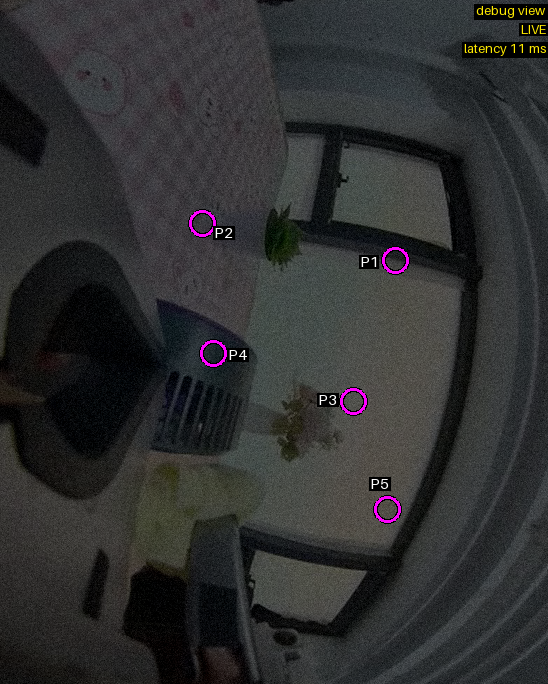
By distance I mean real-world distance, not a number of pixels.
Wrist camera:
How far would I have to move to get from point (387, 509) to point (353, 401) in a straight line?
656mm
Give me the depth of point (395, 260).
1002mm
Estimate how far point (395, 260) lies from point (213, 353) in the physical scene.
1190mm
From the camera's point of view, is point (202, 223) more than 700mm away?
No
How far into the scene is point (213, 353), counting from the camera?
127mm
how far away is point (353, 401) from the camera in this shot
974mm
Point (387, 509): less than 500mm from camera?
No
